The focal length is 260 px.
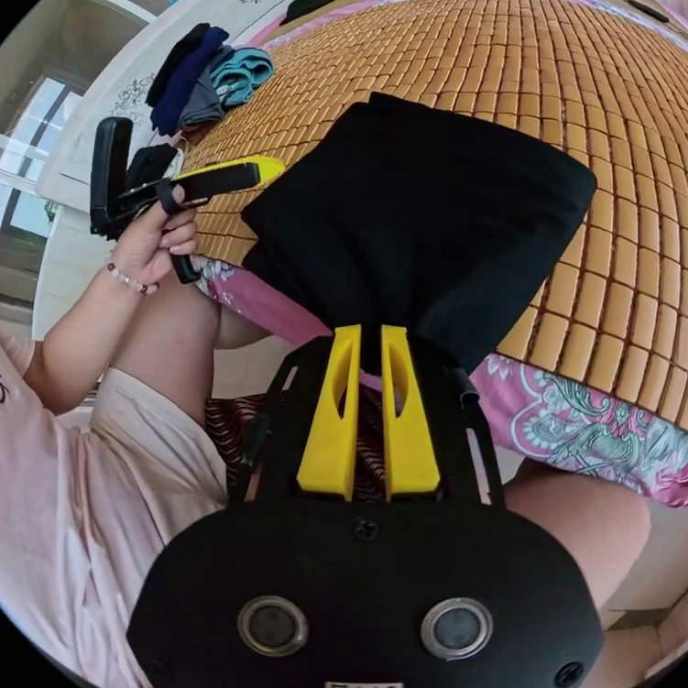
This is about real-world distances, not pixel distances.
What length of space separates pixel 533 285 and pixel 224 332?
51.2 centimetres

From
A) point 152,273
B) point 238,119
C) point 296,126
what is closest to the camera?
point 152,273

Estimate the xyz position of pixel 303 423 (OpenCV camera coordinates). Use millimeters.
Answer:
(-12, 24, 76)

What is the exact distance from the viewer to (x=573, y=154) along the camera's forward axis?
126 millimetres

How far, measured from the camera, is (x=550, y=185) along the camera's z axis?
129mm

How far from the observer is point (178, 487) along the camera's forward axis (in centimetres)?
23.0

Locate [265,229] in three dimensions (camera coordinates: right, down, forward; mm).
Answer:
(-84, -117, 246)

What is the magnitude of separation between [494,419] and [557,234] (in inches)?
5.65

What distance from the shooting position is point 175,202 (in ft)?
0.649

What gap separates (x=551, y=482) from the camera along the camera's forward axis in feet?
0.503

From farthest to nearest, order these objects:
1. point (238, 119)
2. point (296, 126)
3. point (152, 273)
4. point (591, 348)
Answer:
point (238, 119) > point (296, 126) > point (152, 273) > point (591, 348)

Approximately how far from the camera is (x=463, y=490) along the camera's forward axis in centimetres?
5.5

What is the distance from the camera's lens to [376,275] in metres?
0.189

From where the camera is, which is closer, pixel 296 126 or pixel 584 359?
pixel 584 359

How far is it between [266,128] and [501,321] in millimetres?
507

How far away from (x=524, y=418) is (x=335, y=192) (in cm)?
25.4

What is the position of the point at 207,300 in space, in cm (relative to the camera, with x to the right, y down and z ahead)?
(-25.4, -7.6, 44.0)

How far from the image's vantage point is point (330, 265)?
20.9cm

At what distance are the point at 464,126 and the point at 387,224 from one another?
12.5 cm

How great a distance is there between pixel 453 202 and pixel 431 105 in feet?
0.555

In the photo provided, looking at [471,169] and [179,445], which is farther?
[179,445]

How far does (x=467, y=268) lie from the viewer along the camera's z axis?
15.2cm

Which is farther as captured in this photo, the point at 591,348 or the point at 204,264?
the point at 204,264
